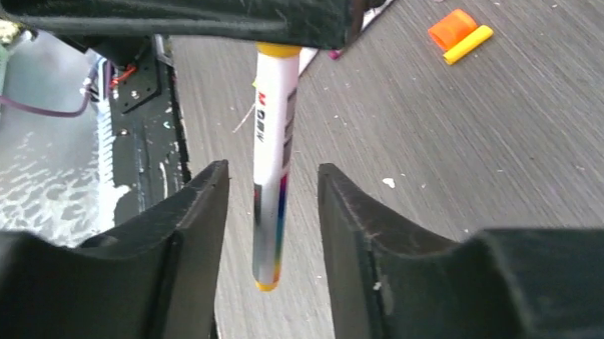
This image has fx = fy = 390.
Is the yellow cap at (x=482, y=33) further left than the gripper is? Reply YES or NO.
NO.
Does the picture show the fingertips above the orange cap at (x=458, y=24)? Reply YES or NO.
NO.
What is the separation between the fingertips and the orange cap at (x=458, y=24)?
26.7cm.
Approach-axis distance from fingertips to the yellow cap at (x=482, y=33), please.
18.6cm.
